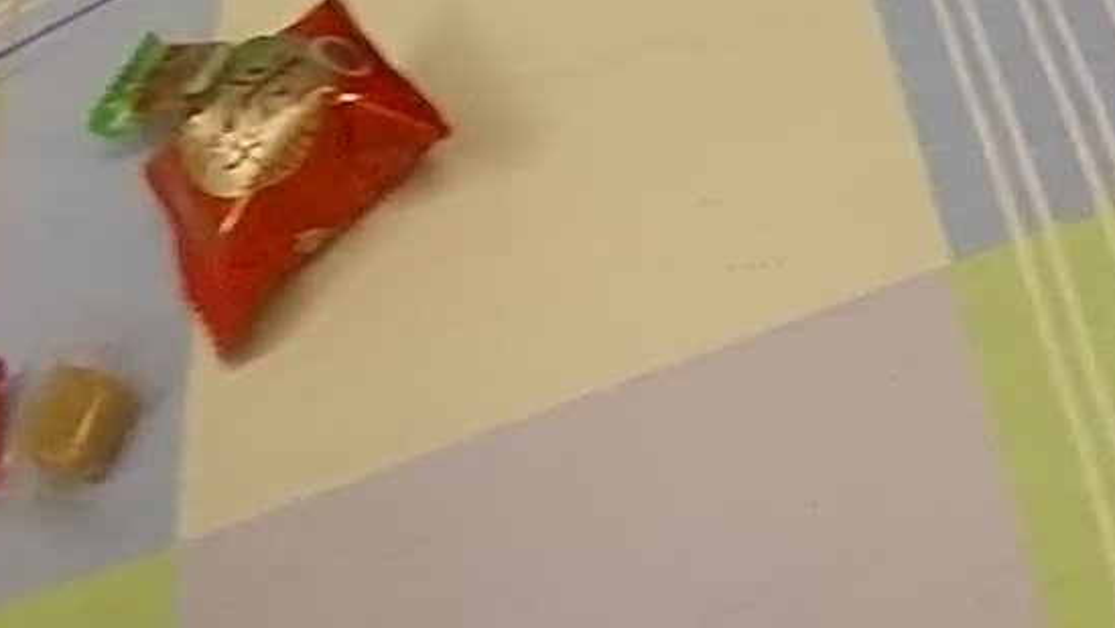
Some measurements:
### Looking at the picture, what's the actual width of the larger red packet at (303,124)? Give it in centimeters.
~3.8 centimeters.

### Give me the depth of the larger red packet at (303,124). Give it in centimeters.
~27.4 centimeters.

